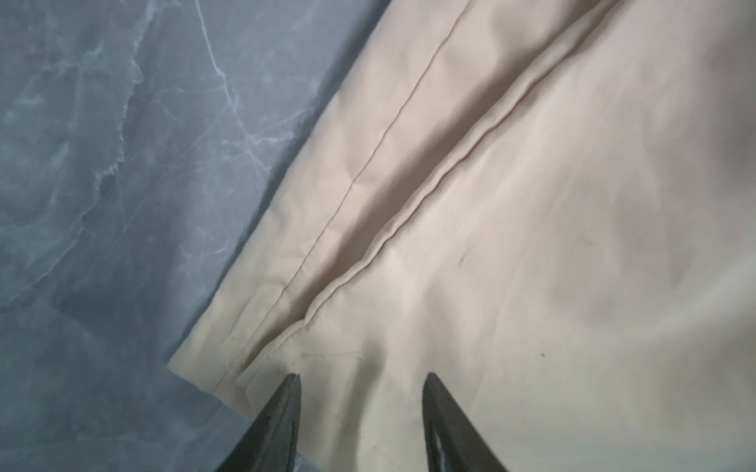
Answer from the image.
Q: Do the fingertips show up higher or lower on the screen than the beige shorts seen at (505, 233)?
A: Lower
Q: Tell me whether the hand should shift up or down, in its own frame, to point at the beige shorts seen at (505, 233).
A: Up
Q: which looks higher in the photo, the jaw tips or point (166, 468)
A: The jaw tips
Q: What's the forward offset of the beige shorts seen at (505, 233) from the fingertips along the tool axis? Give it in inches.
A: 1.6 in
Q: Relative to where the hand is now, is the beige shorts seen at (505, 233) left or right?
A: Right
